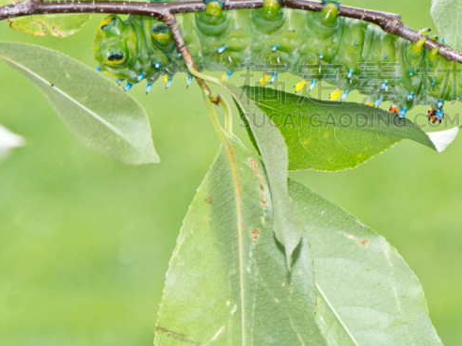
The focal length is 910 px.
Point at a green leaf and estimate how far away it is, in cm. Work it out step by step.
Location: (332, 129)
Edges: (247, 95), (441, 146)
Size in the image = √((441 − 247)² + (146 − 95)²) = 201 px
Actual size ≈ 4.4 cm
Depth = focal length × actual size ÷ size in the image = 910 × 4.4 ÷ 201 = 19.9 cm
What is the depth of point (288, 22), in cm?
22.2
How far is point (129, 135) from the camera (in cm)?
17.1
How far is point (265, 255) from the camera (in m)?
0.190
